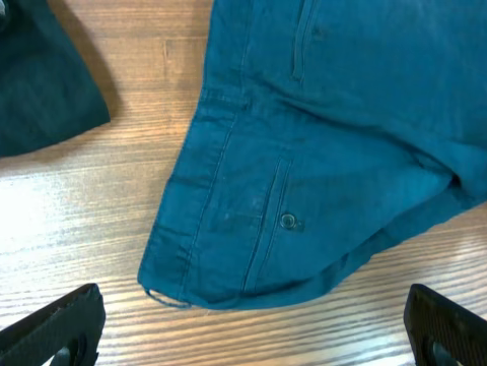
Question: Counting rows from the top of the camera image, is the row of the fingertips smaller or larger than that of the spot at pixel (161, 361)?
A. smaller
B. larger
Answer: A.

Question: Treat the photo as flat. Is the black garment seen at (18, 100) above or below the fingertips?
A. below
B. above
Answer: B.

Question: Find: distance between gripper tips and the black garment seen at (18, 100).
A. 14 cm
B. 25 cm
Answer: B.

